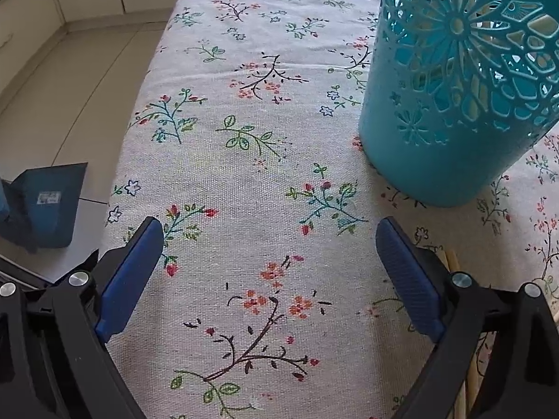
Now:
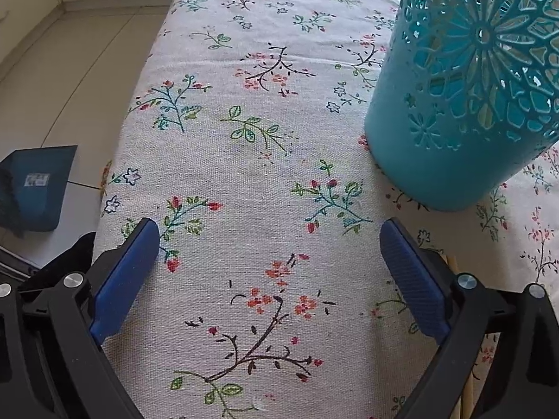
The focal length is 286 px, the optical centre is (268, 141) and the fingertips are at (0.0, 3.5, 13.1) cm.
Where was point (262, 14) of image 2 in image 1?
[255, 24]
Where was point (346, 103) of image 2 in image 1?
[339, 106]
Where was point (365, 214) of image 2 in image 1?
[360, 214]
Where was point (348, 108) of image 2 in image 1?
[342, 110]
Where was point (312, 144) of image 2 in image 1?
[305, 148]
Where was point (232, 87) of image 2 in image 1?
[227, 98]
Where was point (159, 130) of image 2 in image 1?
[157, 142]
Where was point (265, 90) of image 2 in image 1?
[259, 98]
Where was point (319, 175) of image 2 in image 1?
[313, 178]
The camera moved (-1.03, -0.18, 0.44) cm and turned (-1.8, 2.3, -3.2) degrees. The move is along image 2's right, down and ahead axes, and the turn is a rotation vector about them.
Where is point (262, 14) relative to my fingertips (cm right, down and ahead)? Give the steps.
In image 1: (255, 24)
Lens distortion: small
With the camera's turn undone = (255, 24) rotated by (1.8, -2.3, 3.2) degrees = (250, 12)
Parallax in x = 250 - 262 = -12 px
Pixels from centre = 250 - 268 = -18 px
Depth = (focal length * move right - pixels from centre * move ahead) / parallax = (286 * (-1.03) - (-18) * 0.44) / (-12) = (-294.58 - (-7.92)) / (-12) = -286.66 / (-12) = 23.9 cm
Right of the camera ≈ -0.6 cm
Down from the camera ≈ -11.5 cm
Offset = (right, down, depth) - fingertips = (-0.6, -11.5, 23.9) - (0.0, 3.5, 13.1) = (-0.6, -15.0, 10.8) cm
Would the fingertips close on that exact spot? no
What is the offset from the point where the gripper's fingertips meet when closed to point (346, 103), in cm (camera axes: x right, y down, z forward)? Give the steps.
In image 1: (339, 106)
Lens distortion: small
With the camera's turn undone = (339, 106) rotated by (1.8, -2.3, 3.2) degrees = (329, 101)
Parallax in x = 329 - 346 = -17 px
Pixels from centre = 329 - 268 = 61 px
Depth = (focal length * move right - pixels from centre * move ahead) / parallax = (286 * (-1.03) - 61 * 0.44) / (-17) = (-294.58 - 26.84) / (-17) = -321.42 / (-17) = 18.9 cm
Right of the camera ≈ 5.3 cm
Down from the camera ≈ -2.6 cm
Offset = (right, down, depth) - fingertips = (5.3, -2.6, 18.9) - (0.0, 3.5, 13.1) = (5.3, -6.1, 5.8) cm
Would the fingertips close on that exact spot? no
